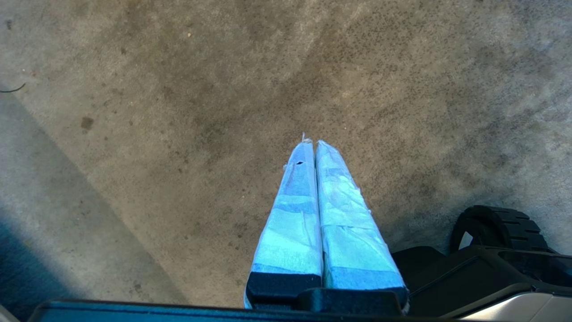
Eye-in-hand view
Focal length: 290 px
Between the surface at (105, 188) and the surface at (36, 254), what's the distance? Round it.
The distance of the surface at (105, 188) from the surface at (36, 254) is about 8 inches.
What depth would a depth sensor at the camera report for the surface at (105, 188)? Round it.
The z-distance from the camera to the surface at (105, 188) is 20 inches.
From this vantage point, how far off is the surface at (364, 105)? Round it.
The distance from the camera to the surface at (364, 105) is 18 inches.
How far back from the lens is the surface at (118, 238)? Round it.
From the viewpoint of this photo, the surface at (118, 238) is 21 inches away.
